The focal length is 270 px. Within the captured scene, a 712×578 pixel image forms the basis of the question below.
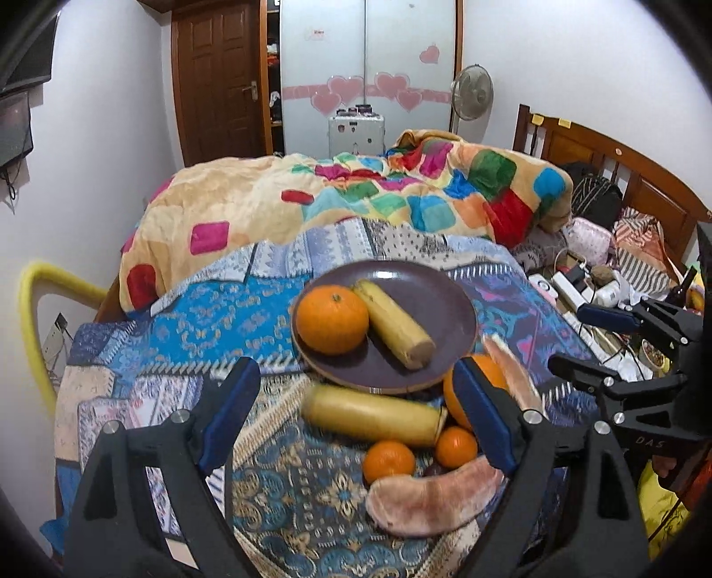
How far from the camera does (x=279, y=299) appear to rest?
1.066ft

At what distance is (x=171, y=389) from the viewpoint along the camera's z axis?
0.220 meters

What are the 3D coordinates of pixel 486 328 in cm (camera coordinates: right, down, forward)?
(14.8, 4.7, 28.6)

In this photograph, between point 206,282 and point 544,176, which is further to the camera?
point 544,176

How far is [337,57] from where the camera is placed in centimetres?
145.2

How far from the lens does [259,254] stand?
486 mm

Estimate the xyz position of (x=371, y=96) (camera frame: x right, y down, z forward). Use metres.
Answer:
(0.108, -1.429, 1.691)

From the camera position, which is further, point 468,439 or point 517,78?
point 517,78

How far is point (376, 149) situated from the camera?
160.1 centimetres

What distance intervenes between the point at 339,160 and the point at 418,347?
1.000 metres

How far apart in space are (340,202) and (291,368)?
42.1 cm

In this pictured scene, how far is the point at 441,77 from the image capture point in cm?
164.8

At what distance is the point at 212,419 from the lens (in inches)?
2.69

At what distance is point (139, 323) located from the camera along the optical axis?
45.6 centimetres

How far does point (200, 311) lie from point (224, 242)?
24.6cm

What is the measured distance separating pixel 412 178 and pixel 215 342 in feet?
2.316

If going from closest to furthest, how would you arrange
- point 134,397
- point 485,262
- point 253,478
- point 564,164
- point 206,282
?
point 253,478
point 134,397
point 485,262
point 206,282
point 564,164

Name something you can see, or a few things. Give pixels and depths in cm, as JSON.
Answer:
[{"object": "loose yellow banana", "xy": [374, 415], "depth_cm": 18.1}, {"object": "patterned bedspread", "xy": [186, 320], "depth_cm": 29.5}, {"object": "pink banana-shaped fruit", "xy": [434, 498], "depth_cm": 13.3}, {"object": "dark purple plate", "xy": [427, 288], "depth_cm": 32.4}, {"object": "big orange", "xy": [495, 369], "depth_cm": 18.1}]
